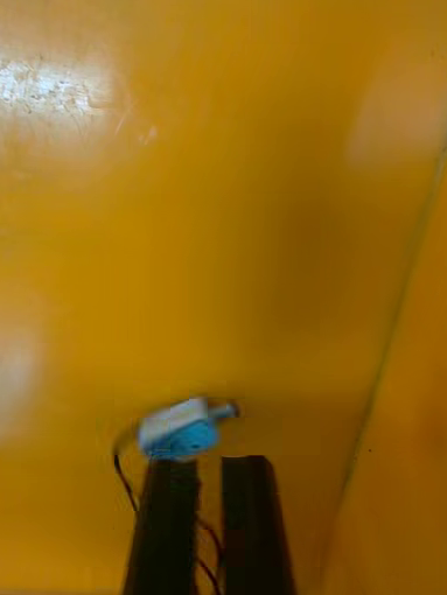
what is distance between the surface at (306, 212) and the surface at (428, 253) approximately 37 mm
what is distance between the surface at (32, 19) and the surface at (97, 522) approximately 142 mm
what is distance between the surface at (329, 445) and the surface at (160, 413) approximately 55 mm
